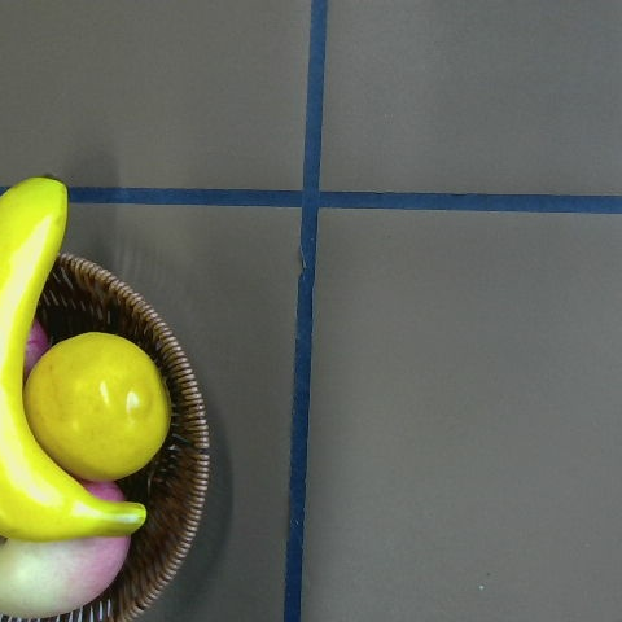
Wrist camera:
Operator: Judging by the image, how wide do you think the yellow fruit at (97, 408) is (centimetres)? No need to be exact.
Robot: Approx. 8 cm.
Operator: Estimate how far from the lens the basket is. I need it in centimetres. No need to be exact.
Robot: Approx. 36 cm.
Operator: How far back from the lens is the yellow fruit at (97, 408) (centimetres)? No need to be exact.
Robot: Approx. 30 cm.
